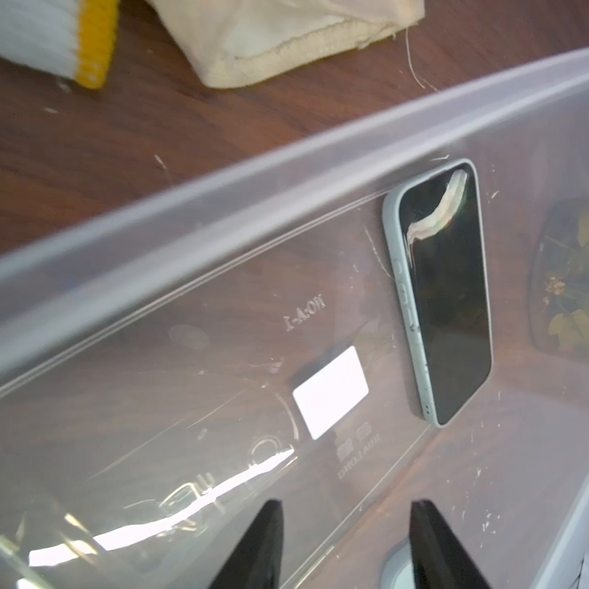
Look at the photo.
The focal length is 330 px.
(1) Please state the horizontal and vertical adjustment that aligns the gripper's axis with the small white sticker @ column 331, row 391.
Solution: 0.6cm left, 2.6cm down.
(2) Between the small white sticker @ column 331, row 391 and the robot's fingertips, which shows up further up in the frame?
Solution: The small white sticker @ column 331, row 391.
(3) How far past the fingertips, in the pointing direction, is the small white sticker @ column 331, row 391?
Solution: 7.8cm.
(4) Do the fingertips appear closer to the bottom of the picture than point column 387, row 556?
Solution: No.
